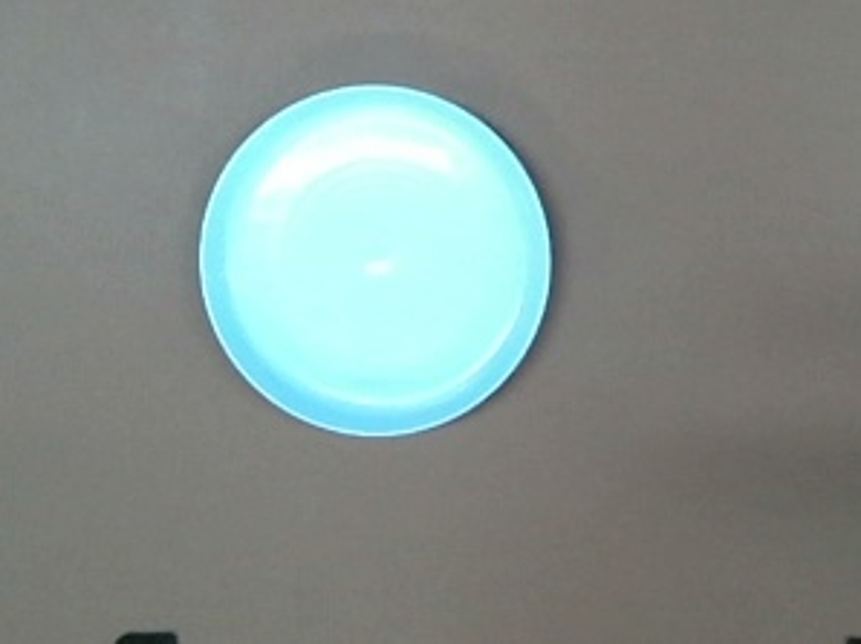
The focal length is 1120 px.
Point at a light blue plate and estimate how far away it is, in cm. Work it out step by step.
Location: (377, 249)
Opposite edges: (200, 261), (550, 261)
Size in pixels = 550 - 200 = 350 px
Actual size: about 18.6 cm
Depth = focal length * actual size / size in pixels = 1120 * 18.6 / 350 = 59.5 cm
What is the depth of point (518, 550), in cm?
61.8
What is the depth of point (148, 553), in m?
0.618
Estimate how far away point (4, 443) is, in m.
0.614
